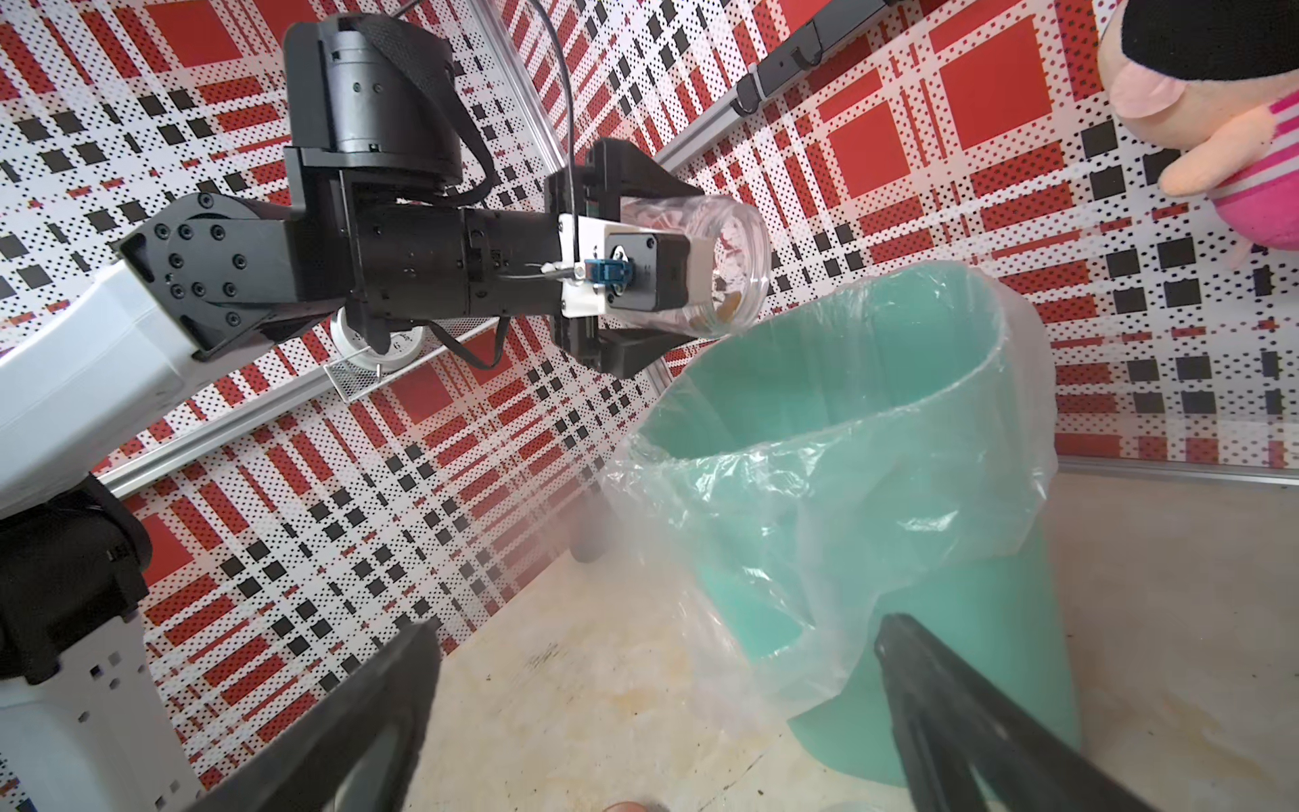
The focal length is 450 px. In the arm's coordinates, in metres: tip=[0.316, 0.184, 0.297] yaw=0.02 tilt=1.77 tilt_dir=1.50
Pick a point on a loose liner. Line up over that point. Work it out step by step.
Loose liner: pixel (739, 505)
Spot straight below the gripper: below the picture
Gap right in the picture ≈ 0.025 m
Gap up in the picture ≈ 0.107 m
Picture right, in the arm's axes = (cos(yaw), sin(yaw)) = (cos(0.02), sin(0.02)) = (1.000, 0.020)
Picture up, in the arm's axes = (-sin(yaw), cos(yaw)) = (-0.020, 1.000)
Move = gap right * picture right + gap up * picture up = 0.025 * (1.000, 0.020) + 0.107 * (-0.020, 1.000) = (0.023, 0.107) m
Goal = tip + move = (0.316, 0.184) + (0.023, 0.107) = (0.339, 0.291) m
Length of the move = sqrt(0.023^2 + 0.107^2) = 0.109 m
Lined up before moving (within 0.02 m)? 0.109 >= 0.02, so no
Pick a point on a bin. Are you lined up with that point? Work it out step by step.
Bin: pixel (915, 336)
Spot straight below the gripper: below the picture
Gap right in the picture ≈ 0.181 m
Gap up in the picture ≈ 0.245 m
Picture right, in the arm's axes = (cos(yaw), sin(yaw)) = (cos(0.02), sin(0.02)) = (1.000, 0.020)
Picture up, in the arm's axes = (-sin(yaw), cos(yaw)) = (-0.020, 1.000)
Move = gap right * picture right + gap up * picture up = 0.181 * (1.000, 0.020) + 0.245 * (-0.020, 1.000) = (0.176, 0.249) m
Goal = tip + move = (0.316, 0.184) + (0.176, 0.249) = (0.492, 0.433) m
Length of the move = sqrt(0.176^2 + 0.249^2) = 0.305 m
Lined up (within 0.02 m)? 0.305 >= 0.02, so no
